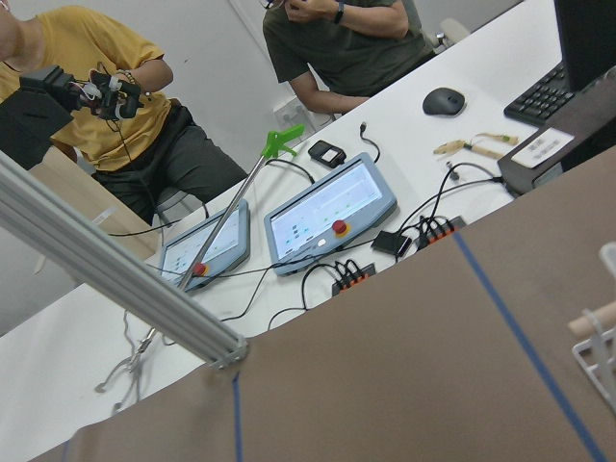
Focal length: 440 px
Given the surface at column 95, row 48 and the surface at column 376, row 335, return the one closer to the camera.
Answer:
surface at column 376, row 335
For the surface at column 249, row 318 and the surface at column 595, row 145, which is farther from the camera?
Answer:
surface at column 249, row 318
What's the distance from my viewpoint to the surface at column 34, row 443, in cm?
Answer:
107.0
Is distance camera to the surface at column 264, row 334 smaller than 30 cm?
Answer:
No.
Find out if the surface at column 593, row 445 is farther than 20 cm from the camera
Answer:
Yes.
What distance separates the surface at column 376, row 335 from the surface at column 249, row 318, in cm?
Answer:
39.1
